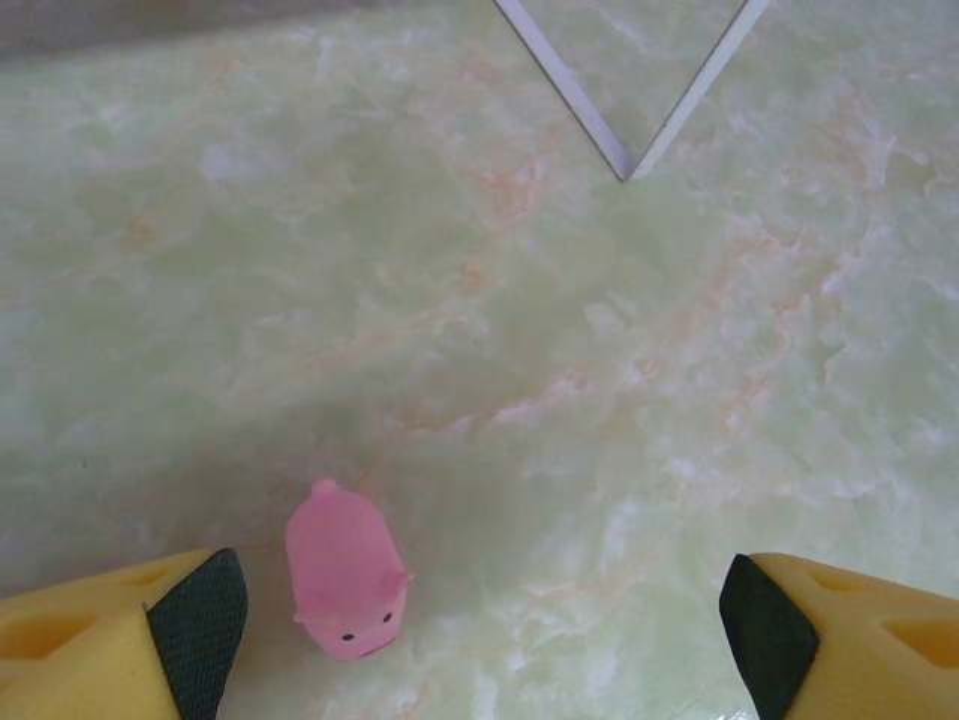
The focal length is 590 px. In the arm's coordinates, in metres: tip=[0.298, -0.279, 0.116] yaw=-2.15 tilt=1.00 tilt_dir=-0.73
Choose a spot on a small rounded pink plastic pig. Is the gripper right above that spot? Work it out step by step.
Small rounded pink plastic pig: pixel (351, 578)
Spot straight below the gripper: (411, 596)
Gap right in the picture ≈ -0.020 m
Gap up in the picture ≈ 0.003 m
Picture right, in the arm's axes = (cos(yaw), sin(yaw)) = (cos(-2.15), sin(-2.15)) = (-0.547, -0.837)
Picture up, in the arm's axes = (-sin(yaw), cos(yaw)) = (0.837, -0.547)
Move = gap right * picture right + gap up * picture up = -0.020 * (-0.547, -0.837) + 0.003 * (0.837, -0.547) = (0.013, 0.015) m
Goal = tip + move = (0.298, -0.279) + (0.013, 0.015) = (0.311, -0.264) m
Distance to move = sqrt(0.013^2 + 0.015^2) = 0.01985 m
Lined up (within 0.02 m)? 0.01985 < 0.02, so yes
